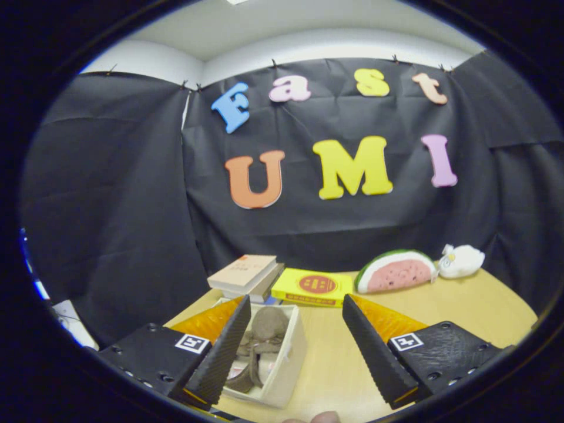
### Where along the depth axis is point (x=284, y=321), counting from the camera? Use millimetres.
315 mm

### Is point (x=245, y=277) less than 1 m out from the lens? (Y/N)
Y

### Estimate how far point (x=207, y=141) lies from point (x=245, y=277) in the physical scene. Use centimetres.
89 cm

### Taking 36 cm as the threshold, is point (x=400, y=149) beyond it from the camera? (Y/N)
Y

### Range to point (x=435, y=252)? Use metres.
0.73 m

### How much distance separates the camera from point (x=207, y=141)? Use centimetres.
99 cm

